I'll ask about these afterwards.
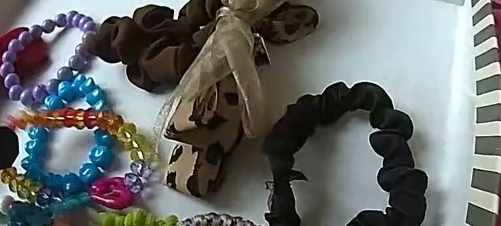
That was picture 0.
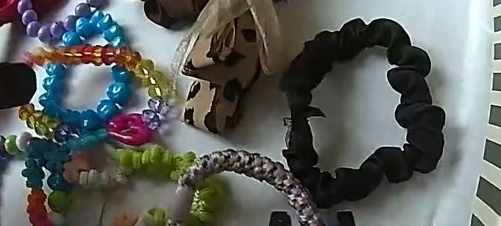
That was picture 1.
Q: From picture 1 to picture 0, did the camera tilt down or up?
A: up
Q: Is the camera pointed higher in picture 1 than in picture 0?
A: no
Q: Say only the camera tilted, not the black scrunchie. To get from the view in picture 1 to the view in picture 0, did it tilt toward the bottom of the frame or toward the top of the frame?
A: toward the top of the frame
